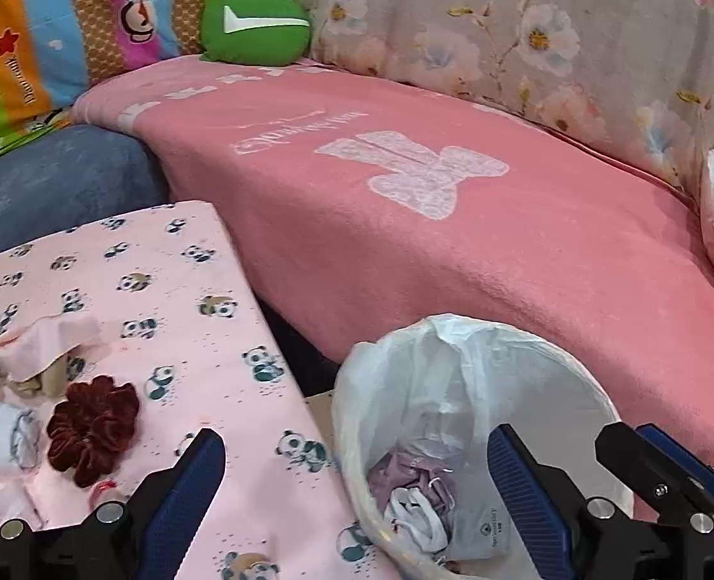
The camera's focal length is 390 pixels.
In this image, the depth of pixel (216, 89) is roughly 0.75 meters.
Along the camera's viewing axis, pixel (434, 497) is 0.41 meters out.
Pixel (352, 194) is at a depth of 0.44 meters.
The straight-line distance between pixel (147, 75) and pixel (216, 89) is 0.30 meters.
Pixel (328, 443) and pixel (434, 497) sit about 0.23 meters from each other.
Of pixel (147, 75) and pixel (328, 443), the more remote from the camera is pixel (147, 75).
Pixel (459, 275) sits 0.38 meters from the camera.
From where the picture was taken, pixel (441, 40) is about 0.84 meters away.
